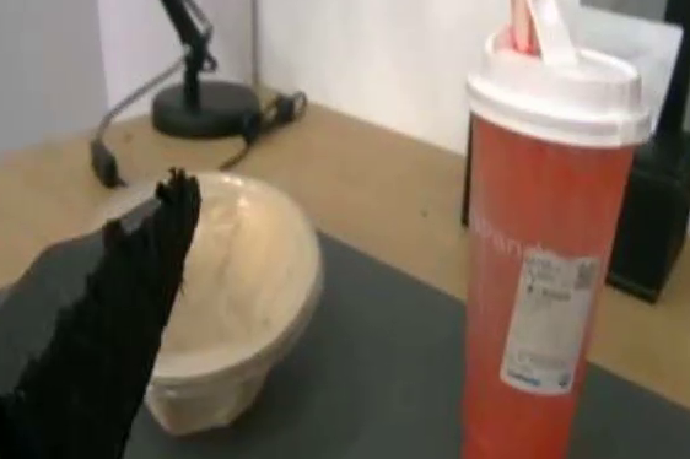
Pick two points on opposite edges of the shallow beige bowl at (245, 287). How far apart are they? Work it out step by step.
True span ≈ 16.3 cm
Endpoints: (215, 427), (268, 186)
Span in pixels = √((268 - 215)² + (427 - 186)²) = 247 px
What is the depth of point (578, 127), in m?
0.257
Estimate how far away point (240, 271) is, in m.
0.462
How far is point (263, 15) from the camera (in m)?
0.993
